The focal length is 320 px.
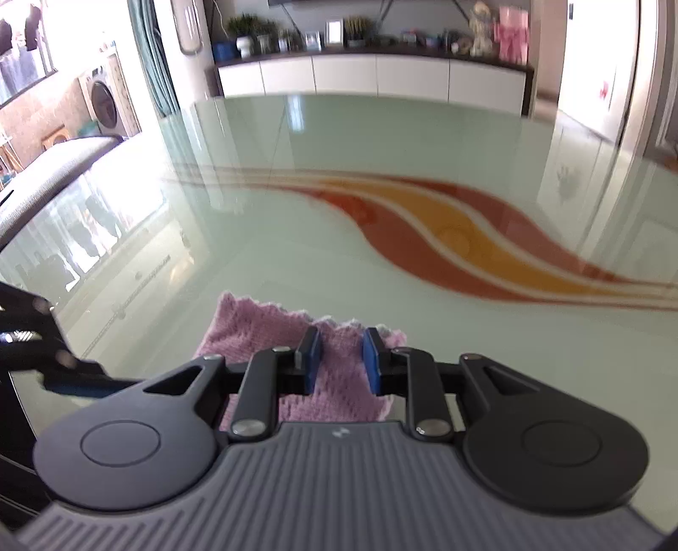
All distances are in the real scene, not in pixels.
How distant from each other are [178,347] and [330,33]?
1.991m

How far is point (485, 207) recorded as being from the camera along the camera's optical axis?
248 mm

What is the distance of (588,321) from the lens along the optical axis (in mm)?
159

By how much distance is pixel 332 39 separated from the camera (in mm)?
1555

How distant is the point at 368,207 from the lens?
261 mm

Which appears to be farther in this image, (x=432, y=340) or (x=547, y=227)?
(x=547, y=227)

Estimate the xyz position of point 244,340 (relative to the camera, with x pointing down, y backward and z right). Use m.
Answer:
(0.038, -0.149, -0.049)

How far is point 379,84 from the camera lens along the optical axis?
1413mm

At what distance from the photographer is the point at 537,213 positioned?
23.8 centimetres

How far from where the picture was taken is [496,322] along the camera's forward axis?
0.171 meters

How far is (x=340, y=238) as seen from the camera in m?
0.236

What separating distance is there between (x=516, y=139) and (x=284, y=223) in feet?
1.056

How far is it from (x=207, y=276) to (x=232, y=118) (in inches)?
15.61

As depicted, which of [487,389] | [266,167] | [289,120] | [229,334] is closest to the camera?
[487,389]

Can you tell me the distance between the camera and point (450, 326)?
0.568 feet

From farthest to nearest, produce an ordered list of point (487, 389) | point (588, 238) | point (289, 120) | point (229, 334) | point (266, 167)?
point (289, 120) → point (266, 167) → point (588, 238) → point (229, 334) → point (487, 389)

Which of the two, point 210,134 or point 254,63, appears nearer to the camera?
point 210,134

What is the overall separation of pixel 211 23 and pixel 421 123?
2.291 metres

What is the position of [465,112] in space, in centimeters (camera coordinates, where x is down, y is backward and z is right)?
(-23.5, -41.9, 19.0)

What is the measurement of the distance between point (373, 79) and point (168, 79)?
1.527 m

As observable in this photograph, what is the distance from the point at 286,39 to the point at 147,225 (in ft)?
6.441

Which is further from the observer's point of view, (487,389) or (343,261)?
(343,261)

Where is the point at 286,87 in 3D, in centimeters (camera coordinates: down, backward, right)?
(-103.9, -162.3, -32.9)
